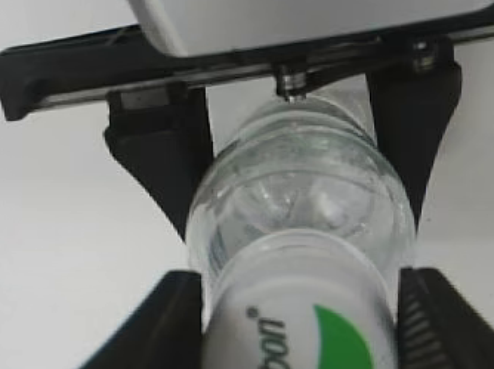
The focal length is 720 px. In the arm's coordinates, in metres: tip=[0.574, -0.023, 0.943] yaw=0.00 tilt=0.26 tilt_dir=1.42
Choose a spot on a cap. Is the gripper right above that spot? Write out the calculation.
Cap: pixel (302, 368)
Where the gripper would land: (302, 324)
Offset right in the picture ≈ 0.000 m
Offset up in the picture ≈ -0.004 m
Picture right, in the arm's axes = (cos(yaw), sin(yaw)) = (cos(0.00), sin(0.00)) = (1.000, 0.000)
Picture up, in the arm's axes = (-sin(yaw), cos(yaw)) = (0.000, 1.000)
Move = offset right × picture right + offset up × picture up = 0.000 × (1.000, 0.000) + (-0.004) × (0.000, 1.000) = (0.000, -0.004) m
New position = tip + move = (0.574, -0.023) + (0.000, -0.004) = (0.574, -0.027) m
Length of the move = √(0.000² + (-0.004)²) = 0.004 m
Lined up (within 0.02 m)? 0.004 < 0.02, so yes
